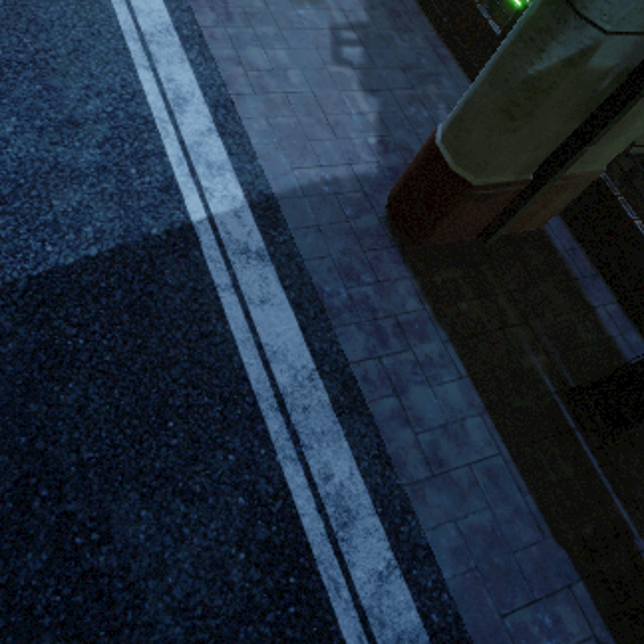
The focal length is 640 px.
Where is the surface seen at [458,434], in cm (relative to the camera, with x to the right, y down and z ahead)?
(129, 109, 656)

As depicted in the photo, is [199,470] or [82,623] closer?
[82,623]

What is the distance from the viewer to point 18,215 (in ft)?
19.0

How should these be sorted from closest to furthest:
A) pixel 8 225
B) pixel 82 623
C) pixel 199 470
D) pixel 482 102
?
pixel 82 623
pixel 199 470
pixel 8 225
pixel 482 102

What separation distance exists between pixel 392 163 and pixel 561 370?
124 inches

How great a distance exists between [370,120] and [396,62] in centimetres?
147

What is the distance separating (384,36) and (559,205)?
3.78m

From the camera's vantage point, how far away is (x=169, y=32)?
309 inches

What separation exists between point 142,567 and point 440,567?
8.48 ft

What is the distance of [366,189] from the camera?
7.78m

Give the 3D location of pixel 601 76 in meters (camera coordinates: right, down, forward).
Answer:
(2.35, -2.12, 5.76)

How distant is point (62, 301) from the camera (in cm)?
556

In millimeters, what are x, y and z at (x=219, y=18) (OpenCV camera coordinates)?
(-1413, -4126, 8357)

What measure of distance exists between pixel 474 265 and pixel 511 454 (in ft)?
7.50

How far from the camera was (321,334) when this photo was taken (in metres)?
6.50

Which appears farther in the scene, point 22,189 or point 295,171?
point 295,171

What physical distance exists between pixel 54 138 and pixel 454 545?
5624mm

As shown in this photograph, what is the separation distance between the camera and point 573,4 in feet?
17.1

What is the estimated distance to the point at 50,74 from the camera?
6782 mm

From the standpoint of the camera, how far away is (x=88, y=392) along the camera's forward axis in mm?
5272

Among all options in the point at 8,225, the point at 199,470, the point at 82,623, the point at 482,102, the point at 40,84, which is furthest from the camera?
the point at 40,84

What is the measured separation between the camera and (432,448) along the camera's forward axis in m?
6.37

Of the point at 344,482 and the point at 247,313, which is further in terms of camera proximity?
the point at 247,313
